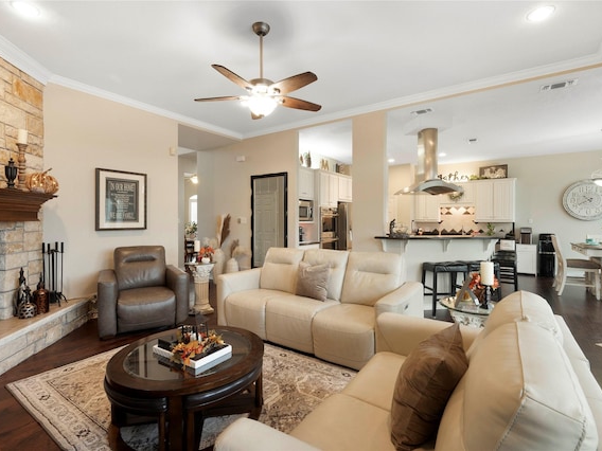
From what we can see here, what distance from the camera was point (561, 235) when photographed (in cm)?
706

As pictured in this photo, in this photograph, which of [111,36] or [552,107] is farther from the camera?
[552,107]

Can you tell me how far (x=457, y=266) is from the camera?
165 inches

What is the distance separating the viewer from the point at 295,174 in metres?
5.24

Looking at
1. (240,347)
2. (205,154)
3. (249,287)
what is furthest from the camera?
(205,154)

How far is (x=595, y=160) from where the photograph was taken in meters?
6.77

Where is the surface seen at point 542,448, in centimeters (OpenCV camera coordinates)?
(48, 45, 62)

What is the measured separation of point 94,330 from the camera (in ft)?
11.2

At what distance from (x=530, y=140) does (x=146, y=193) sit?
6.99 meters

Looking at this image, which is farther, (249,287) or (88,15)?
(249,287)

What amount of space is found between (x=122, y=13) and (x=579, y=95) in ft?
17.0

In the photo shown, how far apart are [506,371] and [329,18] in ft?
9.01

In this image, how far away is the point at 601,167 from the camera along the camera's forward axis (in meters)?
6.70

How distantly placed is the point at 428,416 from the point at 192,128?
16.7 feet

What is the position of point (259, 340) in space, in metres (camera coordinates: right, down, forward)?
(-0.29, 0.80, 2.13)

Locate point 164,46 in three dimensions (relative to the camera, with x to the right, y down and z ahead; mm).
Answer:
(-1295, -1706, 2921)

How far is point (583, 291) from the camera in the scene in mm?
5378

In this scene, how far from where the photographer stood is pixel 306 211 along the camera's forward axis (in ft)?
19.2

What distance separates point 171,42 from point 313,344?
3.07m

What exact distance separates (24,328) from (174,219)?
230 cm

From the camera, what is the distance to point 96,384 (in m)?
2.31

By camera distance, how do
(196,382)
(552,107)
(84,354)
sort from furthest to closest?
(552,107) → (84,354) → (196,382)

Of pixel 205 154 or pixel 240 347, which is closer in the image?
pixel 240 347
